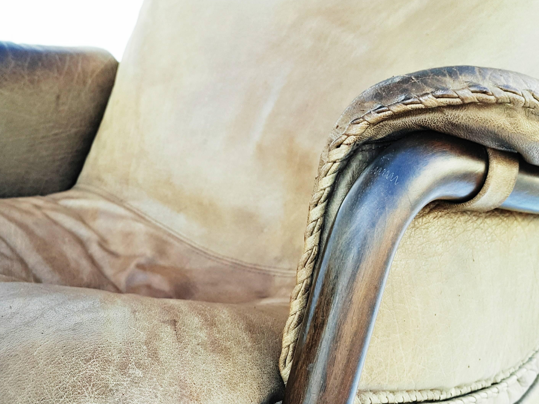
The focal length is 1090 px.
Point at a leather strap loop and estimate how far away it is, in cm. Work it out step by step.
Location: (494, 182)
Edges: (475, 211), (514, 152)
Size in pixels = sqrt((514 - 475)^2 + (211 - 152)^2) = 71 px
Actual size ≈ 4.9 cm
Distance = focal length * actual size / size in pixels = 1090 * 4.9 / 71 = 75.2 cm
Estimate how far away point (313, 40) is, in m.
1.155
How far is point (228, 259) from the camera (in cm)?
116.4
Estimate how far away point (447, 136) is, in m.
0.747
